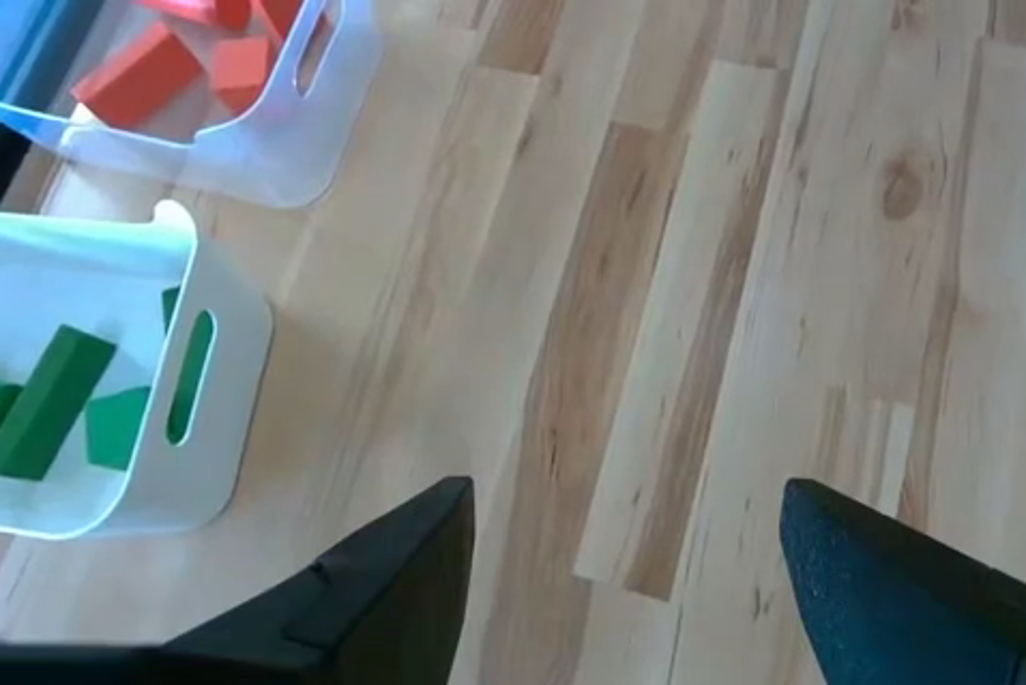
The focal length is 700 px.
Q1. Longest side of the red block seen at <127, 89> — how long? I need it in mm. Reply in plain English.
A1. I'd say 62 mm.

